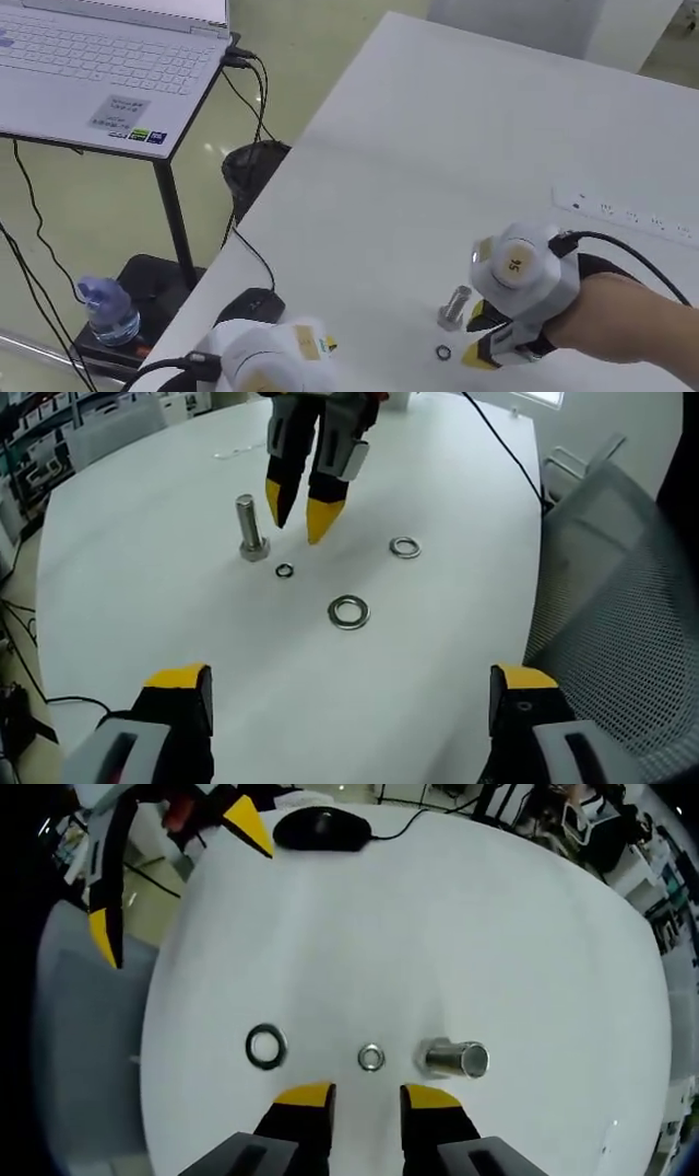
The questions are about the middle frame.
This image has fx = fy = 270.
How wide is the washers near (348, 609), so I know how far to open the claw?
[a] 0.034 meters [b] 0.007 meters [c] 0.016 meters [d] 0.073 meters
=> [a]
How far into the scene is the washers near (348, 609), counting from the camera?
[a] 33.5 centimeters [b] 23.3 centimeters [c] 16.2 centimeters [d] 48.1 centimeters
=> [b]
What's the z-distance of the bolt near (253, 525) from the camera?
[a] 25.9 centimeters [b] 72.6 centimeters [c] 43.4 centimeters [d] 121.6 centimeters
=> [a]
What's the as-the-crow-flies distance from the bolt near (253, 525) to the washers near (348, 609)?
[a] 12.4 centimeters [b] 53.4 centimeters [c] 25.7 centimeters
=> [a]
